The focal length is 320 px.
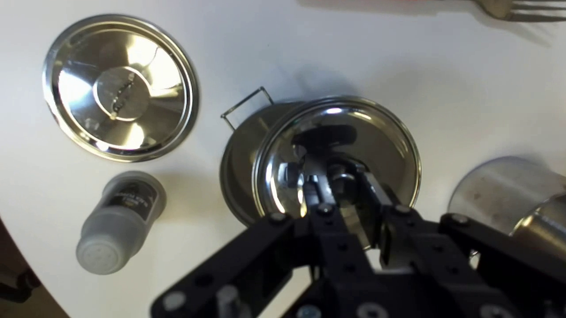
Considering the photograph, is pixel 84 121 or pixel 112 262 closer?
pixel 112 262

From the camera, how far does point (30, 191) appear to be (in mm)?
237

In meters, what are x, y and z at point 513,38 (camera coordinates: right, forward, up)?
(0.167, 0.237, 0.089)

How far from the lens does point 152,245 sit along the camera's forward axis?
264 millimetres

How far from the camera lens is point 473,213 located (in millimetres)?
254

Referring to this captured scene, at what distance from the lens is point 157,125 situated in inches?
9.02

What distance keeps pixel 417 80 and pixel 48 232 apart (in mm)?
303

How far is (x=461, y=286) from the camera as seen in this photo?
0.08m

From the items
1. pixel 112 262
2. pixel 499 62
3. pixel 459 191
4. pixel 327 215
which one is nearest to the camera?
pixel 327 215

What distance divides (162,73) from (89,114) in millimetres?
57

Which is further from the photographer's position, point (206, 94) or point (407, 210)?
point (206, 94)

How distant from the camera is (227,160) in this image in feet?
0.68

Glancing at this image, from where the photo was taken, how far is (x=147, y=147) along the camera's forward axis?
233 mm

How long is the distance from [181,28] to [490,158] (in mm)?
260

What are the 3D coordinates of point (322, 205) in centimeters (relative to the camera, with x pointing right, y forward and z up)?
(1.5, 13.0, -1.8)

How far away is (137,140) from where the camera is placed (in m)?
0.23

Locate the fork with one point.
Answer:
(500,8)

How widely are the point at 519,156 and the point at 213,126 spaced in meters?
0.25
